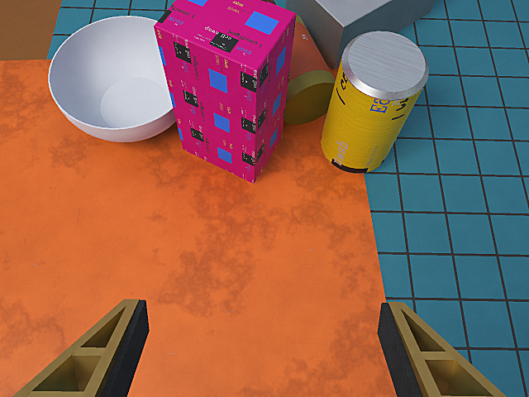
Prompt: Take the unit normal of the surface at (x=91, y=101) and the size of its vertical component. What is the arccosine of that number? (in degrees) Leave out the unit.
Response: 35

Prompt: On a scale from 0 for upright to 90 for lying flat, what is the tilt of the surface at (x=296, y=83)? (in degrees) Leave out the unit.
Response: 62

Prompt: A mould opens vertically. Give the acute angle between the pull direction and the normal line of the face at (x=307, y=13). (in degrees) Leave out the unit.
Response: 90

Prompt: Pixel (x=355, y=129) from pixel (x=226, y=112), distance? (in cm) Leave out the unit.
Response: 10.7

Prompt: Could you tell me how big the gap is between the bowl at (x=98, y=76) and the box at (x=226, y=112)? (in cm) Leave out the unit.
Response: 0.5

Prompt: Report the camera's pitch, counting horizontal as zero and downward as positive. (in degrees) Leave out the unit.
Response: 65

